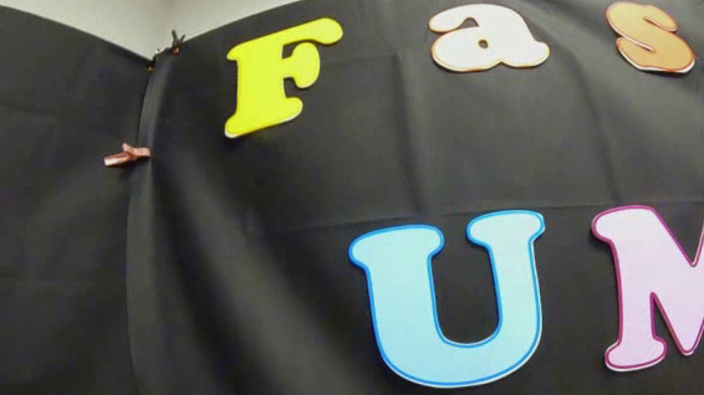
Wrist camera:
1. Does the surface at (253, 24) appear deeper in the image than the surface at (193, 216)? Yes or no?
yes
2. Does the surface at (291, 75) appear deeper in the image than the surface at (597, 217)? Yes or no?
yes
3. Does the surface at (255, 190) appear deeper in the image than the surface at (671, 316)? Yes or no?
yes
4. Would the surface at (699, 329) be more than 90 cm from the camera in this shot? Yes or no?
no
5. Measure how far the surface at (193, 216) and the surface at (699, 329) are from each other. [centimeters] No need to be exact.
From the surface at (193, 216) to the surface at (699, 329) it is 103 cm.
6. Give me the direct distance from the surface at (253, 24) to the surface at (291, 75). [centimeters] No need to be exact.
The distance of the surface at (253, 24) from the surface at (291, 75) is about 31 cm.
